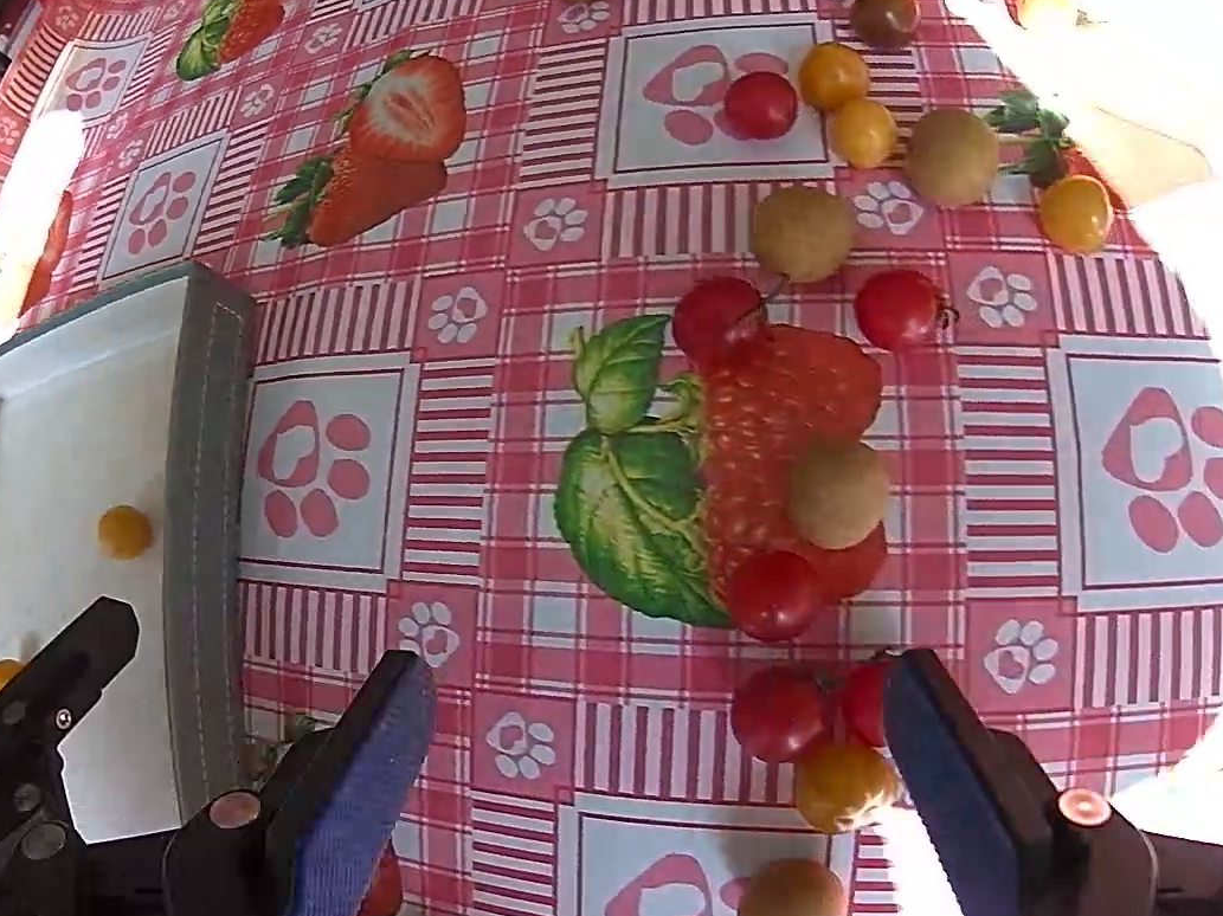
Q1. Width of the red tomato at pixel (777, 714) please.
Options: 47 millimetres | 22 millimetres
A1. 22 millimetres

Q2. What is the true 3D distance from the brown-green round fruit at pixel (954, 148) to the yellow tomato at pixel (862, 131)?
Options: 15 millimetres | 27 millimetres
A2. 27 millimetres

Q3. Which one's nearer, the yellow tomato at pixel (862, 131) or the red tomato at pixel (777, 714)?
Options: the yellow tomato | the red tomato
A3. the red tomato

